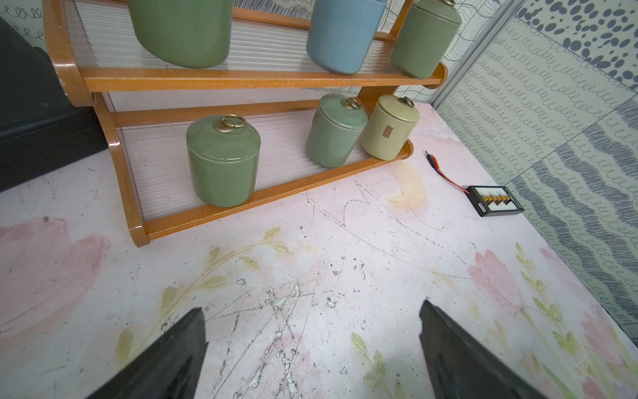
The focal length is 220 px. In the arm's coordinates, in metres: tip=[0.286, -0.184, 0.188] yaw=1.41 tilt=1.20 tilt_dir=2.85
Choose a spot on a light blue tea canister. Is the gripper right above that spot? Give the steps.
Light blue tea canister: pixel (344, 21)
Going straight down, the gripper lands at: (259, 364)
Error right in the picture ~ 0.018 m
Error up in the picture ~ 0.249 m
Picture right, in the arm's axes = (cos(yaw), sin(yaw)) = (cos(1.41), sin(1.41)) = (0.160, 0.987)
Picture up, in the arm's axes = (-sin(yaw), cos(yaw)) = (-0.987, 0.160)
Move = error right * picture right + error up * picture up = 0.018 * (0.160, 0.987) + 0.249 * (-0.987, 0.160) = (-0.243, 0.058) m
New position = tip + move = (0.286, -0.184) + (-0.243, 0.058) = (0.043, -0.126) m
Distance to move = sqrt((-0.243)**2 + 0.058**2) = 0.250 m
Lined up (within 0.02 m)? 0.250 >= 0.02, so no
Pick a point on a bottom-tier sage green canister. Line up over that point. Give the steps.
Bottom-tier sage green canister: pixel (340, 121)
Going straight down, the gripper lands at: (259, 364)
Error right in the picture ~ 0.059 m
Error up in the picture ~ 0.259 m
Picture right, in the arm's axes = (cos(yaw), sin(yaw)) = (cos(1.41), sin(1.41)) = (0.160, 0.987)
Picture up, in the arm's axes = (-sin(yaw), cos(yaw)) = (-0.987, 0.160)
Move = error right * picture right + error up * picture up = 0.059 * (0.160, 0.987) + 0.259 * (-0.987, 0.160) = (-0.246, 0.100) m
New position = tip + move = (0.286, -0.184) + (-0.246, 0.100) = (0.040, -0.084) m
Distance to move = sqrt((-0.246)**2 + 0.100**2) = 0.266 m
Already lined up (within 0.02 m)? 0.266 >= 0.02, so no
